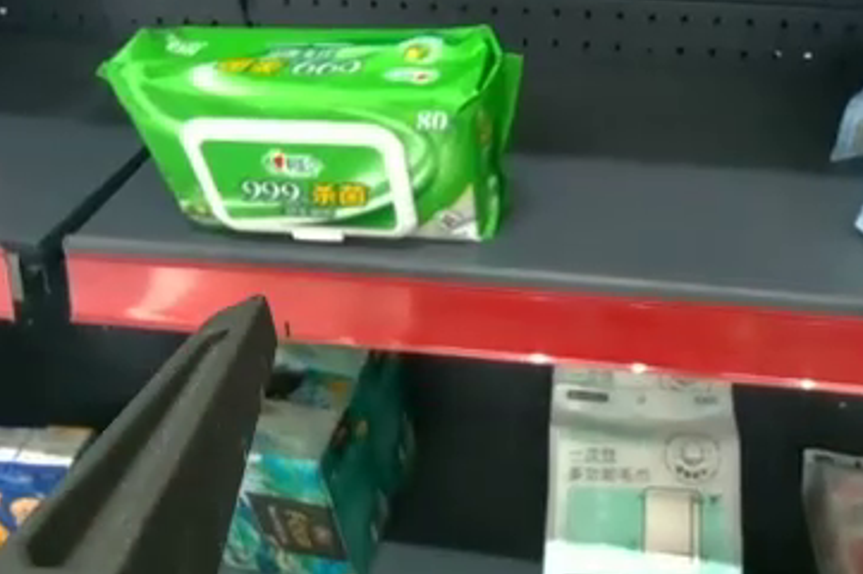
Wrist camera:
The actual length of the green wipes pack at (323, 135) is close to 18cm.
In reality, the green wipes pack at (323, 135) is 11cm wide.
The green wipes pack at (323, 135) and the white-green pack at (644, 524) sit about 43cm from each other.
